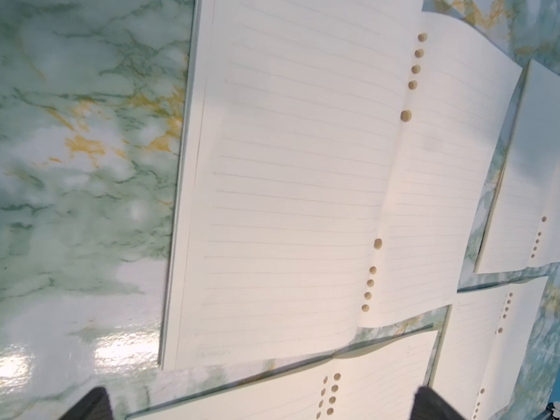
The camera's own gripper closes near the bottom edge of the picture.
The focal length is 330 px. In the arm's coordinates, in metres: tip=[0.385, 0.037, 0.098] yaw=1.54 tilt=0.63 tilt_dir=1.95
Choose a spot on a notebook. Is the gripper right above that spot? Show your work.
Notebook: at (348, 95)
Going straight down, the gripper lands at: (157, 293)
Offset right in the picture ≈ 0.124 m
Offset up in the picture ≈ 0.095 m
Picture right, in the arm's axes = (cos(yaw), sin(yaw)) = (cos(1.54), sin(1.54)) = (0.031, 1.000)
Picture up, in the arm's axes = (-sin(yaw), cos(yaw)) = (-1.000, 0.031)
Move = offset right × picture right + offset up × picture up = 0.124 × (0.031, 1.000) + 0.095 × (-1.000, 0.031) = (-0.091, 0.127) m
Goal = tip + move = (0.385, 0.037) + (-0.091, 0.127) = (0.294, 0.164) m
Length of the move = √((-0.091)² + 0.127²) = 0.156 m
Lined up (within 0.02 m)? 0.156 ≥ 0.02, so no
